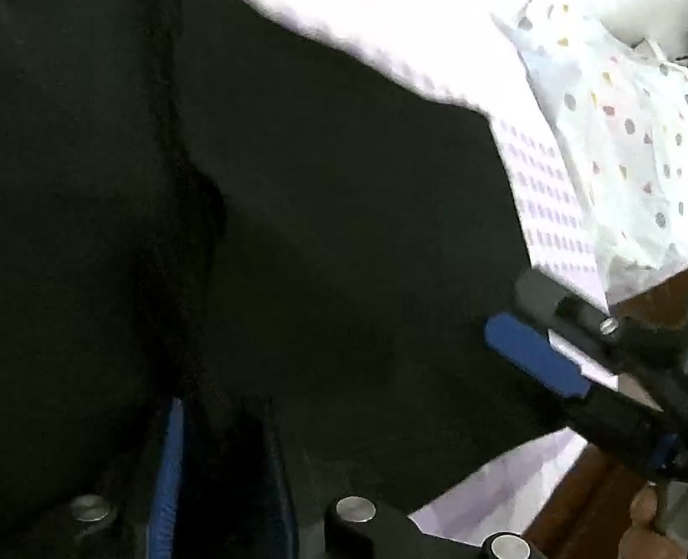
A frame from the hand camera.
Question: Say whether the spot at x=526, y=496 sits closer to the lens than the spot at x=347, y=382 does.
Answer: No

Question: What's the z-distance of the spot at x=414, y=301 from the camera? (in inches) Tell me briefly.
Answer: Depth: 8.4 inches.

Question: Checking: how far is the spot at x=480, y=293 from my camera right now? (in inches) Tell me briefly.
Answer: It's roughly 10.1 inches from the lens.

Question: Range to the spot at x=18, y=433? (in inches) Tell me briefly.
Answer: About 3.7 inches.

